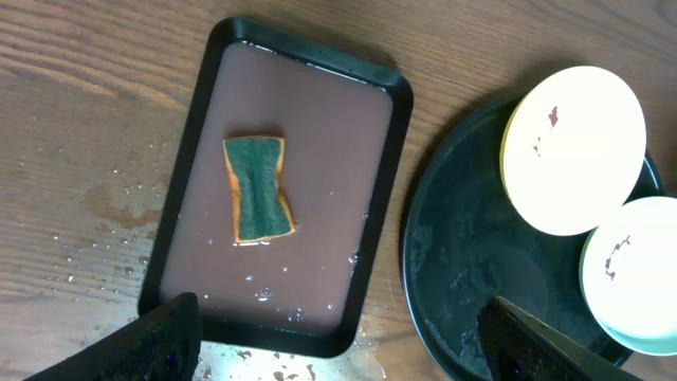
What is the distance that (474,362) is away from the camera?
38.3 centimetres

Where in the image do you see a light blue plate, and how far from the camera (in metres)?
[635,269], 0.421 metres

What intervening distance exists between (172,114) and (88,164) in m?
0.083

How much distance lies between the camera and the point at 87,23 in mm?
295

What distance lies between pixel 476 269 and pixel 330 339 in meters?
0.178

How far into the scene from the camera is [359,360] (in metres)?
0.359

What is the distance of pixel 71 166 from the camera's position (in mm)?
294

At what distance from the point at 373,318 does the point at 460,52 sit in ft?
0.995

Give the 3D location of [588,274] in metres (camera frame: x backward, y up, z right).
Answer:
(-0.405, -0.099, 0.294)

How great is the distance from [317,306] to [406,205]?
0.453ft

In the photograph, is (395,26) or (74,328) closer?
(74,328)

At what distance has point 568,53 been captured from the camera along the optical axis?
41.1 cm

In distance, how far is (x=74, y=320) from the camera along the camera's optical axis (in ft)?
0.974

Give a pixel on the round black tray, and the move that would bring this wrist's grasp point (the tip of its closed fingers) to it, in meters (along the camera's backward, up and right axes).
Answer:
(455, 276), offset (-0.282, -0.060, 0.126)

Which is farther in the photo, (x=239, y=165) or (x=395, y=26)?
(x=395, y=26)

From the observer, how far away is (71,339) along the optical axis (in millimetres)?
297

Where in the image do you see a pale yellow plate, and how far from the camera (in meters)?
[572, 148], 0.395 meters

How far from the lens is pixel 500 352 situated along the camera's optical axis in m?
0.084

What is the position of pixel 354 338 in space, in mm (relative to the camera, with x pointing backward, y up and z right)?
(-321, -137, 13)

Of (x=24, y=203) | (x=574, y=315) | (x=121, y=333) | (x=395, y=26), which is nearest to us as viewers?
(x=121, y=333)
